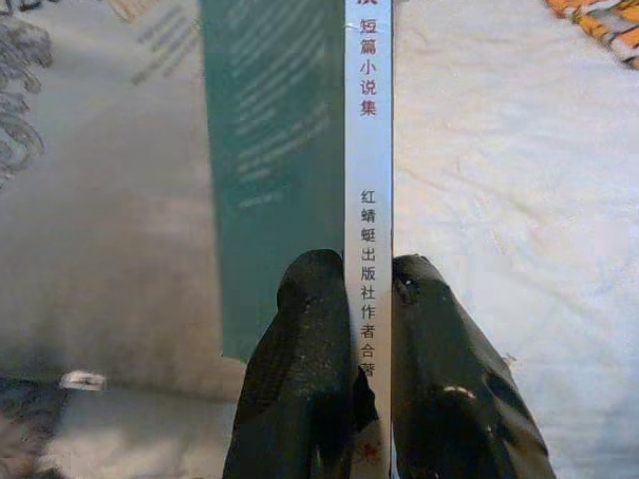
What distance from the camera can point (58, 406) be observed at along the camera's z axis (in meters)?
0.37

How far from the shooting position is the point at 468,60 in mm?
755

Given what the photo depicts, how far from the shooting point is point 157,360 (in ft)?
0.94

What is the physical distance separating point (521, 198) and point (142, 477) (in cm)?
43.3

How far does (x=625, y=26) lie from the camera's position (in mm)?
672

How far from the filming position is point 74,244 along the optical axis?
12.31 inches

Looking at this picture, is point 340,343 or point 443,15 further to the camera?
point 443,15

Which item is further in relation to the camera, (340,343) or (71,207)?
(71,207)

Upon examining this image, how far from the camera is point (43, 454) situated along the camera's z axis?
357 mm

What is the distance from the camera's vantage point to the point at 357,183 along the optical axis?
79 mm

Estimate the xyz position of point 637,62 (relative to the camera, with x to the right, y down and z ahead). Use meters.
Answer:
(0.443, -0.247, 0.591)

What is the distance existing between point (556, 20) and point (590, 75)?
0.801 ft

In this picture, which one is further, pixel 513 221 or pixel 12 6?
pixel 12 6

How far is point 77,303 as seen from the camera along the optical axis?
0.29 meters

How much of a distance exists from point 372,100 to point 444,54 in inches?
32.25

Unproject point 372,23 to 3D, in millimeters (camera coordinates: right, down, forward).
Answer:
(10, -39, 78)

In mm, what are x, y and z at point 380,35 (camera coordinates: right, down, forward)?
(11, -37, 79)

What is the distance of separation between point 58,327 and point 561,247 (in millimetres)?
402

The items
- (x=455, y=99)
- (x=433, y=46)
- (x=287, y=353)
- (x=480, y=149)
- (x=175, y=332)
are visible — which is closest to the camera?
(x=287, y=353)

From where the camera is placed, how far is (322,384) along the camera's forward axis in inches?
2.40

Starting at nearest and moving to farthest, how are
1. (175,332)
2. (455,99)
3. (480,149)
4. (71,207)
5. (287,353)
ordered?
(287,353)
(175,332)
(71,207)
(480,149)
(455,99)

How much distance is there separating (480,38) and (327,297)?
0.89m

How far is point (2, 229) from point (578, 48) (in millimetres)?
804
